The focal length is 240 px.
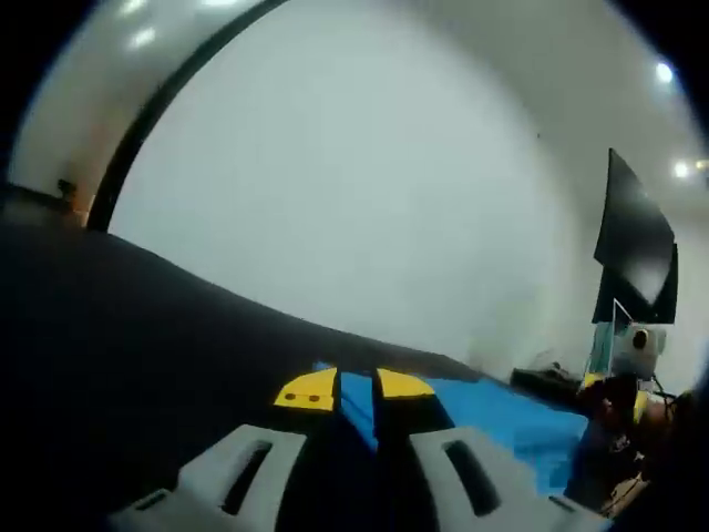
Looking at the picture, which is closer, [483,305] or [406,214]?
[406,214]

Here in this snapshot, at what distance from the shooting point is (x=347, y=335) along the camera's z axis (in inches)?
23.23

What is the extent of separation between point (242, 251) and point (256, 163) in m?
0.225

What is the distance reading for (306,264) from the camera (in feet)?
1.930

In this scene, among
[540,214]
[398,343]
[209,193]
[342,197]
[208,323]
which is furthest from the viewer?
[540,214]

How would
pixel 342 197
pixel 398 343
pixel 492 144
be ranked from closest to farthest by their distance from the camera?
pixel 342 197, pixel 398 343, pixel 492 144

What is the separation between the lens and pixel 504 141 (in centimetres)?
91.8

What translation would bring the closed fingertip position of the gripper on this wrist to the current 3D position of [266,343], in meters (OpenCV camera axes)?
(-0.132, 0.061, 0.185)

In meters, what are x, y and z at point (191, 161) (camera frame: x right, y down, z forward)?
(-0.429, -0.267, 0.440)

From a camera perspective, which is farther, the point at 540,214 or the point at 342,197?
the point at 540,214

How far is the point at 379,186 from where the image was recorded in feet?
2.145

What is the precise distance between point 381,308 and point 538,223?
1142mm

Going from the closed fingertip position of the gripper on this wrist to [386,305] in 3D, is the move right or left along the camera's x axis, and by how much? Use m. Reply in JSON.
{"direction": "right", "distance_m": 0.083}

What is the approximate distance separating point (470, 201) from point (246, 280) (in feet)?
2.662

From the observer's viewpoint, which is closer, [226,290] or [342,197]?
[226,290]

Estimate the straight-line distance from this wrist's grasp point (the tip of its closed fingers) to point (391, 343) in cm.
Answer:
62.6

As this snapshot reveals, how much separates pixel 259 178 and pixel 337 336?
1.422 ft

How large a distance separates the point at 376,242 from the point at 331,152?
284 mm

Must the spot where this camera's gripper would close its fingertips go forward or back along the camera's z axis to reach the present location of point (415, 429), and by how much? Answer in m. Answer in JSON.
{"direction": "back", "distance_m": 0.066}

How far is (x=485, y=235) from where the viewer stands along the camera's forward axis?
857 mm

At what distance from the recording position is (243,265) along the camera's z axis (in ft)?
1.722

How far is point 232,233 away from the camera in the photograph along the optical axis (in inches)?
19.99

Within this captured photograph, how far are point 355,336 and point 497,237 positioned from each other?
0.748m

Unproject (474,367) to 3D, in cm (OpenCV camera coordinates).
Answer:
(53.0, 46.4, 90.9)

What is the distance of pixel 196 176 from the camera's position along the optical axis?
0.453 meters

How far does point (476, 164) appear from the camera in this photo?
823 mm

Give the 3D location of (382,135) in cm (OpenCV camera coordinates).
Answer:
(7.3, -40.4, 64.6)
